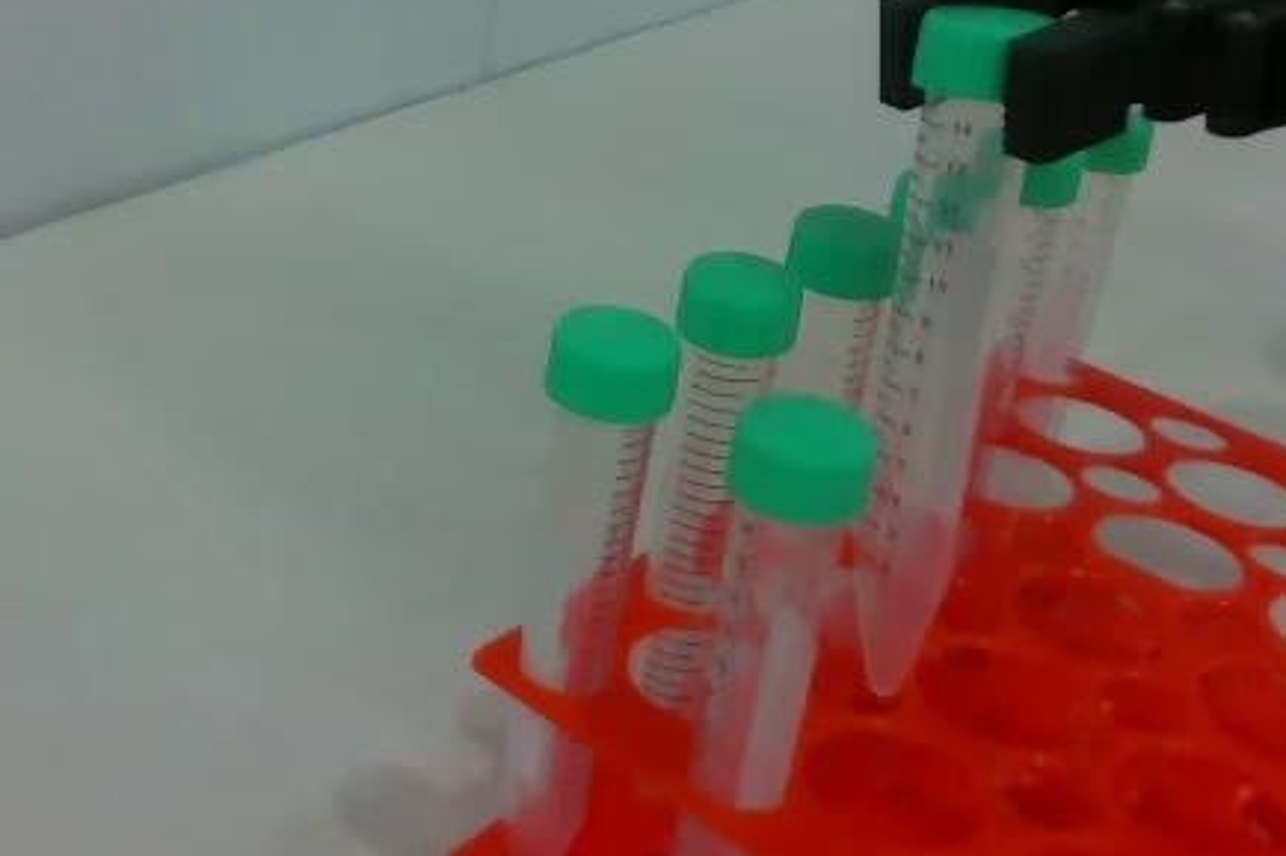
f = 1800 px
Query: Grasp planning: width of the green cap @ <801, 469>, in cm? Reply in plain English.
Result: My estimate is 2.0 cm.
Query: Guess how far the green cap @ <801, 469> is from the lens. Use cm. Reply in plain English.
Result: The depth is 25.3 cm.
